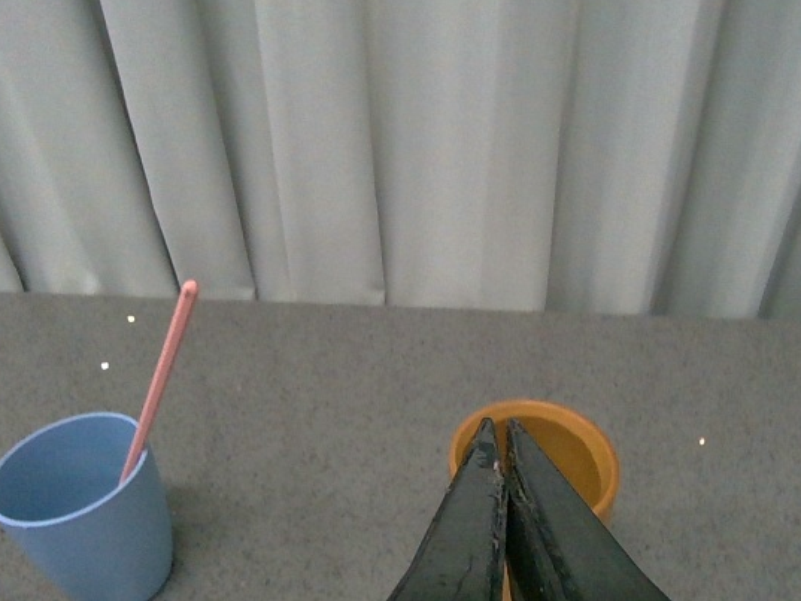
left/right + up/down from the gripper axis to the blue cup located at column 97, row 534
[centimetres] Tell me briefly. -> Go 18.5 centimetres left and 19.2 centimetres down.
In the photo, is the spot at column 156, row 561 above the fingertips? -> No.
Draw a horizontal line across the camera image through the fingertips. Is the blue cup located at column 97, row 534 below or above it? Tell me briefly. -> In the camera image, the blue cup located at column 97, row 534 is below the fingertips.
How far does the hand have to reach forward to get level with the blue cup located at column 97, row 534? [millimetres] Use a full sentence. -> The along-axis distance from the fingertips to the blue cup located at column 97, row 534 works out to 129 millimetres.
